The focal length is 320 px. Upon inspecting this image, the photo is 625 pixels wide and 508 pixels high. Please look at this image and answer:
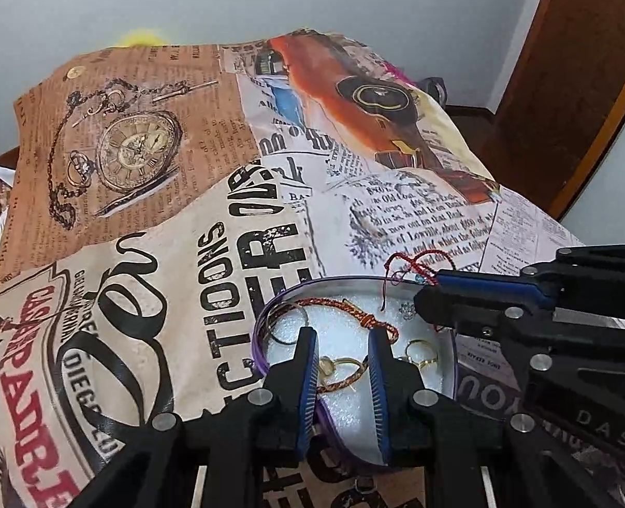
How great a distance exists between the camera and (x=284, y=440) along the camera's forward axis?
0.224ft

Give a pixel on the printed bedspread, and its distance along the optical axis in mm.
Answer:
[137, 172], 356 mm

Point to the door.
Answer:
(598, 53)

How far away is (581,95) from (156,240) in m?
1.987

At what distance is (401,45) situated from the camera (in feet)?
4.254

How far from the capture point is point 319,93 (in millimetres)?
521

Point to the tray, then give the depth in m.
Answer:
(440, 338), 0.150 m

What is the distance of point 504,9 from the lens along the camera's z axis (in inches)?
46.54

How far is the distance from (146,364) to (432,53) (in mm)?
1826

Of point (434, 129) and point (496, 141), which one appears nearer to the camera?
point (434, 129)

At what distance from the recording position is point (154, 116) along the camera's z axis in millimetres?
384

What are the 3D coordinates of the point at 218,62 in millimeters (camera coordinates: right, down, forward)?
(-199, -381, 538)

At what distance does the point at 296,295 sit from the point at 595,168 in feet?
4.012

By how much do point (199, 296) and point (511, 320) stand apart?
0.156m

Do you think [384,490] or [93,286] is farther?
[93,286]

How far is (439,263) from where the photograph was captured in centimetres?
21.4

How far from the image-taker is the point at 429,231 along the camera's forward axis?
0.227 meters

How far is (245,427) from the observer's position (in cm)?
6.8

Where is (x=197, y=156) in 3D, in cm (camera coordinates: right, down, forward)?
(-14.2, -11.7, 35.8)

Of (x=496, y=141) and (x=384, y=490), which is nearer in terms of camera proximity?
(x=384, y=490)
